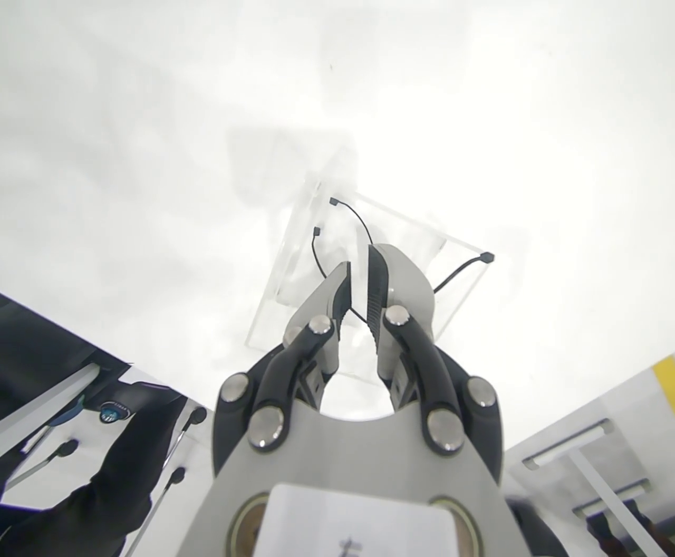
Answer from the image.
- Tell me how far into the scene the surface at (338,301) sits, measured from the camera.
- 10.3 centimeters
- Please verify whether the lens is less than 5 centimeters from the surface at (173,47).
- no
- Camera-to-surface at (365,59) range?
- 11.6 centimeters
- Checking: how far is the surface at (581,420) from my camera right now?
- 121.8 centimeters
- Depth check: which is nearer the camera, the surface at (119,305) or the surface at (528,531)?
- the surface at (119,305)
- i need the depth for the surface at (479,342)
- 18.2 centimeters
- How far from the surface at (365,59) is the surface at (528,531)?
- 212.6 centimeters
